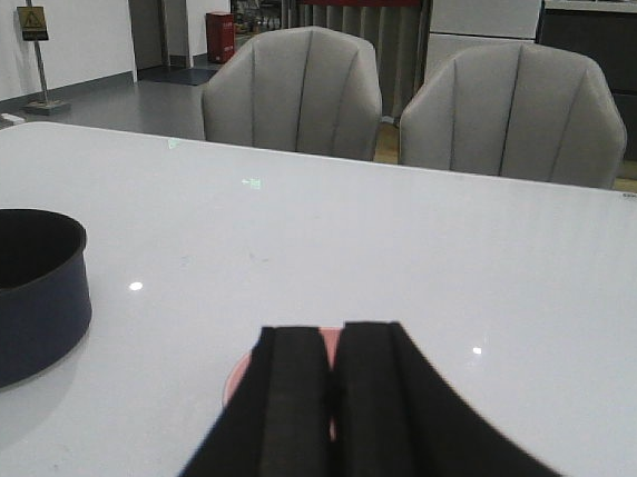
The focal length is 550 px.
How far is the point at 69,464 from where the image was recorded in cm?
37.1

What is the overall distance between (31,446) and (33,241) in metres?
0.224

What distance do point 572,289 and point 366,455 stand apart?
0.565 m

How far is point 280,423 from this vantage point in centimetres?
8.6

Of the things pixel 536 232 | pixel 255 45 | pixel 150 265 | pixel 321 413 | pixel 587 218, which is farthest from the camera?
pixel 255 45

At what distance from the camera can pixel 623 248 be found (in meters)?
0.672

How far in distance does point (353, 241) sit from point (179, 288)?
21.8cm

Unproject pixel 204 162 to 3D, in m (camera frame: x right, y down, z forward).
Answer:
(-0.192, -0.128, 0.920)

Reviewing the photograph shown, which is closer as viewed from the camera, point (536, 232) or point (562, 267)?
point (562, 267)

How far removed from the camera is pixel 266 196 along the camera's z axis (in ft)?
2.611

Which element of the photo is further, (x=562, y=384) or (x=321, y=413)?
(x=562, y=384)

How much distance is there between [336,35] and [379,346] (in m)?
1.400

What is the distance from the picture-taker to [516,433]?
406mm

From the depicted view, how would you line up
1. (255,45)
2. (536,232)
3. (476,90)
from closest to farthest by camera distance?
(536,232), (476,90), (255,45)

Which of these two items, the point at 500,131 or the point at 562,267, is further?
the point at 500,131

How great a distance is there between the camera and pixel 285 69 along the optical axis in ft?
4.619

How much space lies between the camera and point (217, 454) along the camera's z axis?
7.7cm

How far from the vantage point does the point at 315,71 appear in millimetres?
1393

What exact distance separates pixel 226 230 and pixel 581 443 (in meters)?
0.448

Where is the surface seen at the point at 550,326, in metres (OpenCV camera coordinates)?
(0.219, 0.082, 0.524)

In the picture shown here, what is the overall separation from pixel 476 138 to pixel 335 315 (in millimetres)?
877

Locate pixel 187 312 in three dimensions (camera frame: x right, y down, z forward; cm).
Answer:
(-12.5, 7.1, 52.8)

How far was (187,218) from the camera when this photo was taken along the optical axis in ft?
2.369
